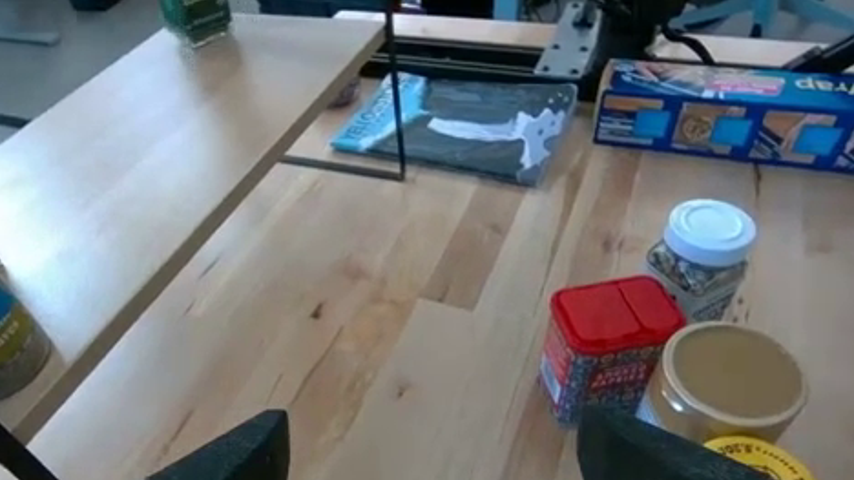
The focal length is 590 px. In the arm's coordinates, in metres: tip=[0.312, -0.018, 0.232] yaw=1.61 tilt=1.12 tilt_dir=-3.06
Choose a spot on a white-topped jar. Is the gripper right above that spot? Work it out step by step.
White-topped jar: pixel (705, 252)
Going straight down, the gripper lands: below the image
Error right in the image ≈ 0.162 m
Error up in the image ≈ 0.193 m
Image right, in the arm's axes = (cos(yaw), sin(yaw)) = (cos(1.61), sin(1.61)) = (-0.039, 0.999)
Image up, in the arm's axes = (-sin(yaw), cos(yaw)) = (-0.999, -0.039)
Move = error right · image right + error up · image up = 0.162 · (-0.039, 0.999) + 0.193 · (-0.999, -0.039) = (-0.199, 0.154) m
Target = tip + move = (0.312, -0.018) + (-0.199, 0.154) = (0.113, 0.136) m
Length of the move = √((-0.199)² + 0.154²) = 0.252 m
Lined up (within 0.02 m)? 0.252 ≥ 0.02, so no
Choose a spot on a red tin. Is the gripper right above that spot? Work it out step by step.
Red tin: pixel (610, 344)
Going straight down, the gripper lands: below the image
Error right in the image ≈ 0.105 m
Error up in the image ≈ 0.154 m
Image right, in the arm's axes = (cos(yaw), sin(yaw)) = (cos(1.61), sin(1.61)) = (-0.039, 0.999)
Image up, in the arm's axes = (-sin(yaw), cos(yaw)) = (-0.999, -0.039)
Move = error right · image right + error up · image up = 0.105 · (-0.039, 0.999) + 0.154 · (-0.999, -0.039) = (-0.158, 0.099) m
Target = tip + move = (0.312, -0.018) + (-0.158, 0.099) = (0.154, 0.081) m
Length of the move = √((-0.158)² + 0.099²) = 0.186 m
Lined up (within 0.02 m)? 0.186 ≥ 0.02, so no
